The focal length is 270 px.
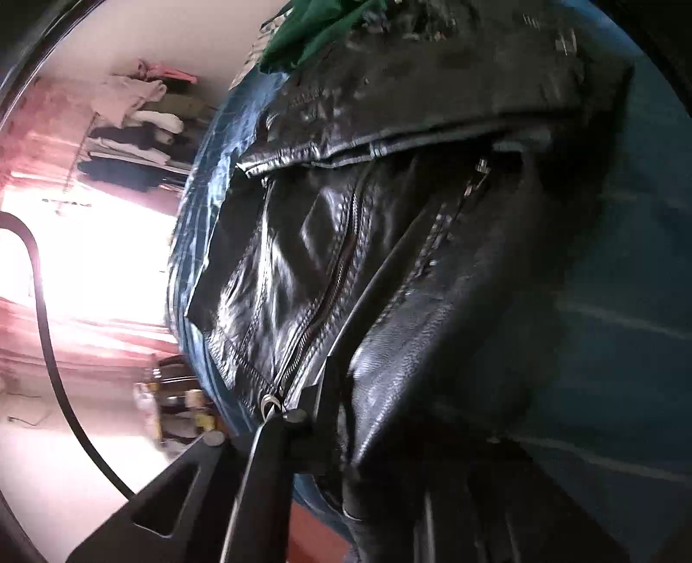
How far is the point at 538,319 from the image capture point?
0.099m

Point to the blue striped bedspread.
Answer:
(626, 303)

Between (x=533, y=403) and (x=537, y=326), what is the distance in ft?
0.121

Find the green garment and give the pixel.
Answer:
(320, 30)

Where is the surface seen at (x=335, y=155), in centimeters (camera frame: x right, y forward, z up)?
(-1.0, 20.0, 11.4)

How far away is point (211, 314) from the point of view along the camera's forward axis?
0.316 m

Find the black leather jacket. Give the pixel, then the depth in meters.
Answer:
(389, 259), 0.149 meters

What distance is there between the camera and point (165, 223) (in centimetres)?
167.5

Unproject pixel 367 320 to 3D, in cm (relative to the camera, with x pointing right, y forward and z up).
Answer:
(1.1, 15.0, -1.6)

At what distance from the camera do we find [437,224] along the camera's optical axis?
13.7cm

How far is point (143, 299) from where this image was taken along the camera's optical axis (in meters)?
1.672

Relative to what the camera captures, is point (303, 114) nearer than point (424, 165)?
No

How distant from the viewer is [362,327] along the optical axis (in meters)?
0.150

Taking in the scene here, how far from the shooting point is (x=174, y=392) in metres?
1.450

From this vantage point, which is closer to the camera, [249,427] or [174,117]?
[249,427]

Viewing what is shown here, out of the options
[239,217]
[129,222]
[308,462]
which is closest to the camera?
[308,462]

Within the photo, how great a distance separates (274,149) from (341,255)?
0.176 metres

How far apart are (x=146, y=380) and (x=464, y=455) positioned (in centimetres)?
224.7

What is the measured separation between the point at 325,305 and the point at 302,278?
3.6 cm

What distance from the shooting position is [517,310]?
4.14 inches

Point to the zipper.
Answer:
(320, 312)
